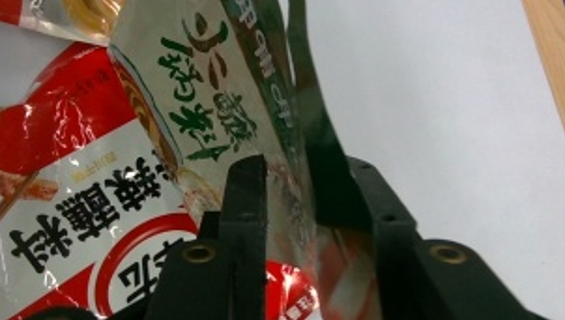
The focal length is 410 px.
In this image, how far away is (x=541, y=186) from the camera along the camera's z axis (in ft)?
1.16

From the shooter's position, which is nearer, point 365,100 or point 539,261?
point 365,100

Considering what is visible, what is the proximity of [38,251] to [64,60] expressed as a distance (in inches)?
4.26

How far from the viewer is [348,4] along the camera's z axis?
1.046ft

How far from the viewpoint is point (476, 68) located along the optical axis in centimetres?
35.1

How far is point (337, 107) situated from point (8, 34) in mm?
216

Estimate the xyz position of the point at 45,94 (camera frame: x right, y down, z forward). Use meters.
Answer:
(-0.128, -0.035, 0.213)

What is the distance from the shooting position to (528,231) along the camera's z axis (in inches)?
13.40

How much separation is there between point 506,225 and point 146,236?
0.910ft

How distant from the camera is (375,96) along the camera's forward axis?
1.023ft

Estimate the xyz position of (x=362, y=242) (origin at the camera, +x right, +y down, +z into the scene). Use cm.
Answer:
(1.5, 1.6, 7.8)

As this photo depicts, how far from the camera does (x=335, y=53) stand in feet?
1.01

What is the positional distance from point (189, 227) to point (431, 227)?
0.590 ft

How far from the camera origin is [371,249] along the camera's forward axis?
76 mm

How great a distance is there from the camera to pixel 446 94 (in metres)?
0.34

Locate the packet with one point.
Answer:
(216, 58)

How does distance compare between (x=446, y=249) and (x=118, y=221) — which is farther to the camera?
(x=118, y=221)

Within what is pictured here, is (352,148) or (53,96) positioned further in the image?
(352,148)
